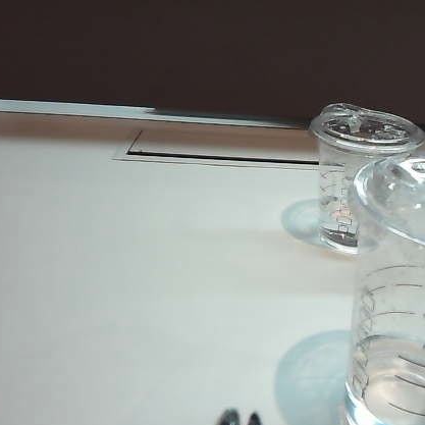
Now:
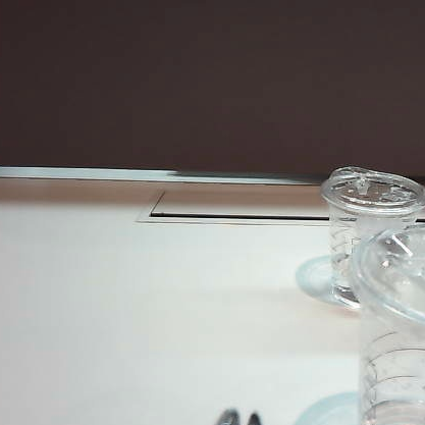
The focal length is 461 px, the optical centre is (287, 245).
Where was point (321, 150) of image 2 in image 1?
[307, 91]
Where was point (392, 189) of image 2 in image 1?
[386, 127]
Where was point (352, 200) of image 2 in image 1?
[344, 136]
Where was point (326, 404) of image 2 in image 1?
[313, 341]
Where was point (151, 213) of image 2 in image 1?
[128, 151]
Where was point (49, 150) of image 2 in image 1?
[16, 81]
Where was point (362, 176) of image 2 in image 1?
[354, 114]
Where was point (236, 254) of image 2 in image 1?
[219, 195]
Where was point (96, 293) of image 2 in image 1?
[72, 230]
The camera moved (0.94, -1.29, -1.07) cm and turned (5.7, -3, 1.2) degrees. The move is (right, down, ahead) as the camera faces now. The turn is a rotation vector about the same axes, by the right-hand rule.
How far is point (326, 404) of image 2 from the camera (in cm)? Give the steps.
In image 1: (313, 341)
Lens distortion: small
Without the rotation = (313, 341) rotated by (-5.7, 3, -1.2) degrees = (341, 390)
Disparity in x = 341 − 326 = 15 px
Pixels from centre = 341 − 287 = 54 px
Depth = (focal length × move right − pixels from centre × move ahead) / disparity = (461 × 0.94 − 54 × (-1.07)) / 15 = (433.34 − (-57.78)) / 15 = 491.12 / 15 = 32.7 cm
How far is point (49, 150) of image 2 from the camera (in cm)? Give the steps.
In image 1: (16, 81)
Lens distortion: small
Without the rotation = (16, 81) rotated by (-5.7, 3, -1.2) degrees = (52, 140)
Disparity in y = 140 − 150 = -10 px
Pixels from centre = 140 − 245 = -105 px
Depth = (focal length × move down − pixels from centre × move ahead) / disparity = (461 × (-1.29) − (-105) × (-1.07)) / (-10) = (-594.69 − 112.35) / (-10) = -707.04 / (-10) = 70.7 cm
